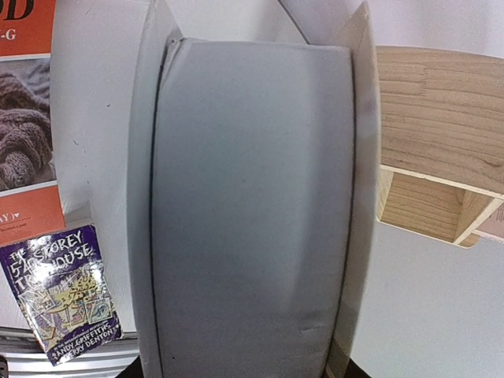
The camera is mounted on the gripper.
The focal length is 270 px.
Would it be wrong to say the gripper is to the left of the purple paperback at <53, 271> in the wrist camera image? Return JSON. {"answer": "yes"}
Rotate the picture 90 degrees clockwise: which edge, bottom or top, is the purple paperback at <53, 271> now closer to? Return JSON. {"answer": "top"}
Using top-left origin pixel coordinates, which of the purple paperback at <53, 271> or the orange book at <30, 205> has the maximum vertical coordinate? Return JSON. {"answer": "the purple paperback"}
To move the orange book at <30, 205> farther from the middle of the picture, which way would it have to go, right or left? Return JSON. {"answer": "left"}
